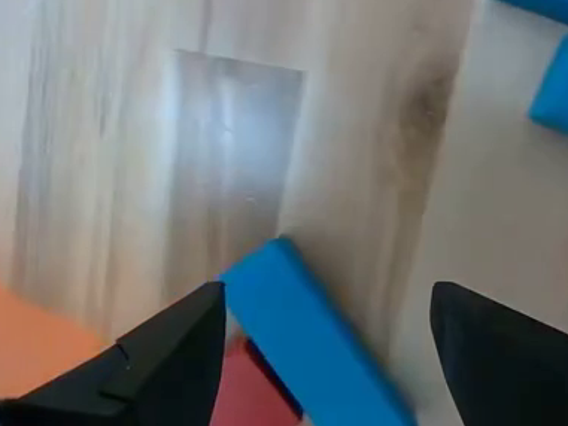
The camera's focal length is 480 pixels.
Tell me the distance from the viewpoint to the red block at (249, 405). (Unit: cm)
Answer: approximately 14.4 cm
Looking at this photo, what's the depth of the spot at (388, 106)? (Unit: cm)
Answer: approximately 14.4 cm
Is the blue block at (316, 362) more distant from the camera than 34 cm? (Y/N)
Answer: N
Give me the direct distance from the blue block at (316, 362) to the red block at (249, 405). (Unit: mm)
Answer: approximately 25 mm
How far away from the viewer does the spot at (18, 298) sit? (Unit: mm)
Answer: approximately 164 mm
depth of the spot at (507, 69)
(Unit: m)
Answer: approximately 0.140 m
